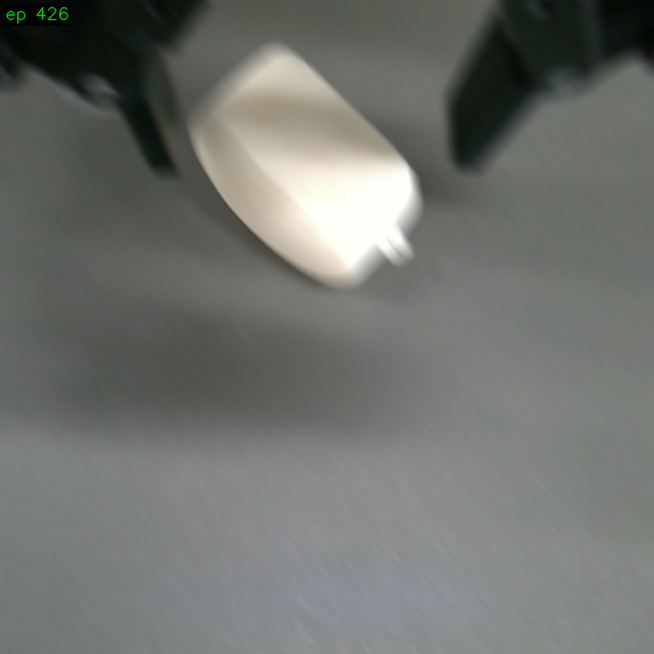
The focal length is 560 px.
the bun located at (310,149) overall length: 7.3 cm
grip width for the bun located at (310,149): 4.3 cm
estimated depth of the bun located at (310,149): 14.5 cm
